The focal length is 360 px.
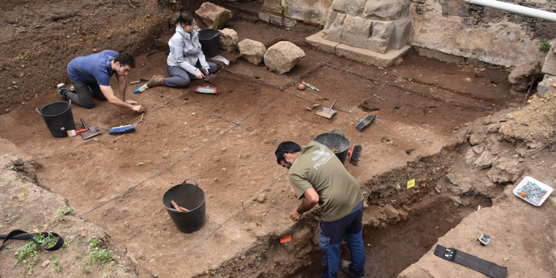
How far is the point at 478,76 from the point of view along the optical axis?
649 centimetres

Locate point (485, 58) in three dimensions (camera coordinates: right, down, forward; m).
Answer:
(3.80, -1.46, 6.66)

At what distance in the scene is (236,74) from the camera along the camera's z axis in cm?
702

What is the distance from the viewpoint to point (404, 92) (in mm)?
6215

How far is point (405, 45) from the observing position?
24.2 ft

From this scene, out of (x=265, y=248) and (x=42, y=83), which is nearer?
(x=265, y=248)

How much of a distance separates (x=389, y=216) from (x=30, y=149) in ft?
16.6

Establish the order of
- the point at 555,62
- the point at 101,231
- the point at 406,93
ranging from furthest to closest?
1. the point at 406,93
2. the point at 555,62
3. the point at 101,231

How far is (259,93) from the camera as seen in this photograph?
253 inches

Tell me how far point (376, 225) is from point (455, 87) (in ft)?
10.1

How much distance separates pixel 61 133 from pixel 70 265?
327cm

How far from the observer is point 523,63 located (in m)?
6.22

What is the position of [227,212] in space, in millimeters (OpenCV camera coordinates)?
(-581, 844, 4211)

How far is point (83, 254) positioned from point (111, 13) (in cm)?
610

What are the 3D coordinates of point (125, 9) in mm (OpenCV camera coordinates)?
(-3200, -2721, 7652)

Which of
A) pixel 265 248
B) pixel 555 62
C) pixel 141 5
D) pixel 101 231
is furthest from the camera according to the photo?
pixel 141 5

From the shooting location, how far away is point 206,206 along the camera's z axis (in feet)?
14.1

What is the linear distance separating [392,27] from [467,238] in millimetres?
4466

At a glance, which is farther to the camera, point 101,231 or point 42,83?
point 42,83

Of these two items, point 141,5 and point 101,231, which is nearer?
point 101,231

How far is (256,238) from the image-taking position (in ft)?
12.8

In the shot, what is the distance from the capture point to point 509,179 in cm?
455

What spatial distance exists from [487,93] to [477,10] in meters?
1.52
